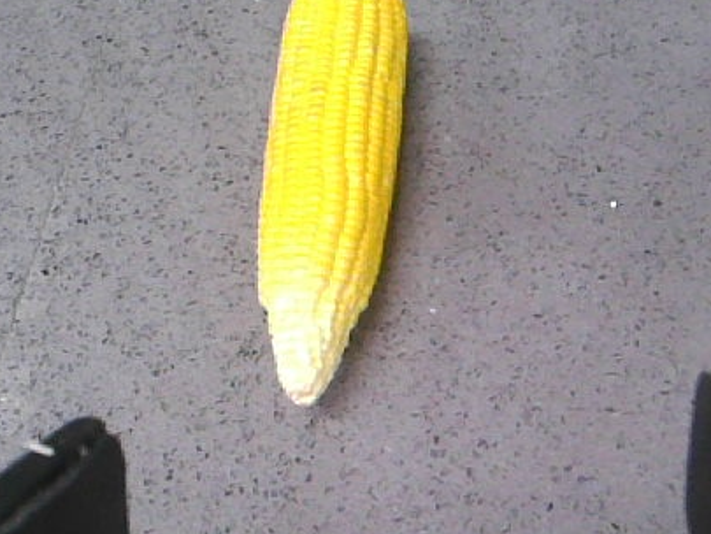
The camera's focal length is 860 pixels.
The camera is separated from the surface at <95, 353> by 0.306 meters.
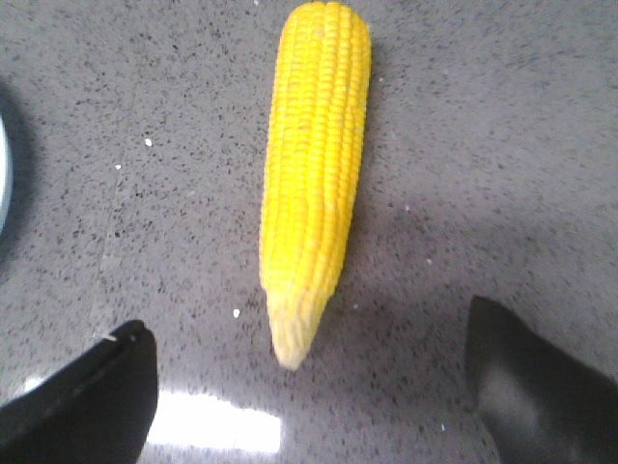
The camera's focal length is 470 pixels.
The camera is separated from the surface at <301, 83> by 0.235 meters.
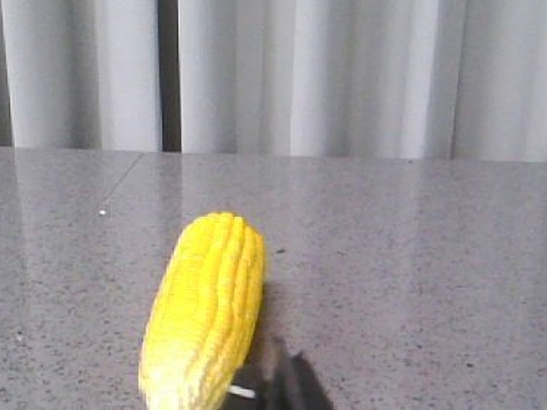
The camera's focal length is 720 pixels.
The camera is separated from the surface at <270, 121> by 0.751 meters.
